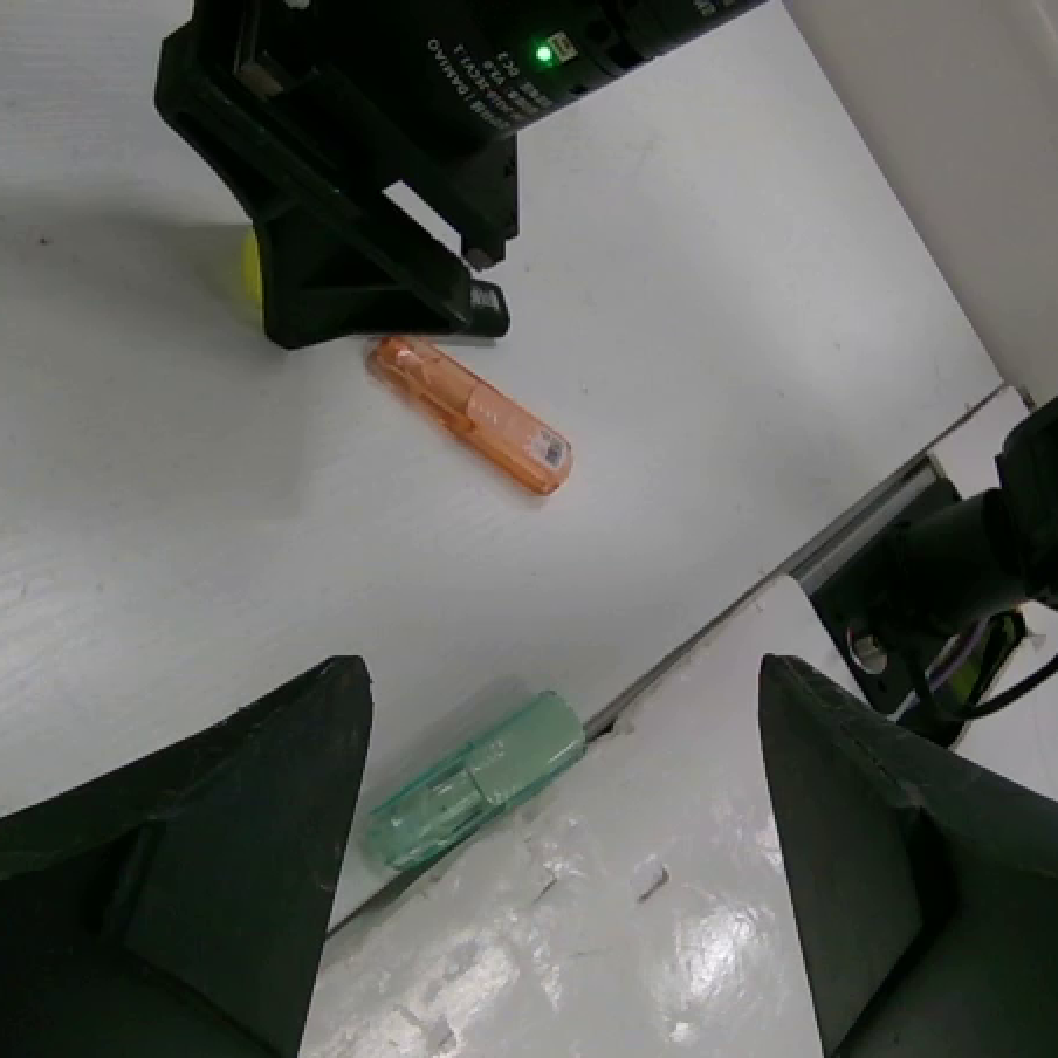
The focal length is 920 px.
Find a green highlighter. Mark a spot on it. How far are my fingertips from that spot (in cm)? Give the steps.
Where the fingertips would meet: pixel (557, 675), depth ≈ 14.9 cm
Green highlighter: pixel (518, 759), depth ≈ 29.6 cm
Ahead = object depth - fingertip depth = 29.6 - 14.9 = 14.7 cm
Right of the fingertips ≈ -1.8 cm
Down from the fingertips ≈ 4.3 cm
Distance = √(ahead² + right² + down²) = √(14.7² + (-1.8)² + 4.3²) = 15.4 cm
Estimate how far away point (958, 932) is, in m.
0.067
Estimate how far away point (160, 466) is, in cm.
26.7
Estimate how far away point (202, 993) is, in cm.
8.7
